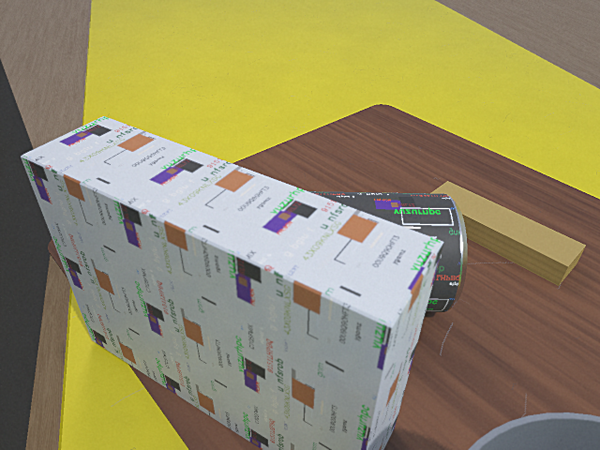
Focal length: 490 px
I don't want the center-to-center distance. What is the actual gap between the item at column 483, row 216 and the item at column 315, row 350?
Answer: approx. 16.6 cm
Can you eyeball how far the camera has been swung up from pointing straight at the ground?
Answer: approx. 51 degrees
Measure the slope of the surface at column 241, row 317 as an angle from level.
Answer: approx. 90 degrees
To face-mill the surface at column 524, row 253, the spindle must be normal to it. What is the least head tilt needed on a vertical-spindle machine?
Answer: approx. 90 degrees
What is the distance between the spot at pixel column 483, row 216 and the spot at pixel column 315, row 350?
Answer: approx. 24.4 cm
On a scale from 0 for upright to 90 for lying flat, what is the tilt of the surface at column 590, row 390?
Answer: approx. 90 degrees
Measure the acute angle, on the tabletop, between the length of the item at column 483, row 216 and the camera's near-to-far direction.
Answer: approx. 46 degrees
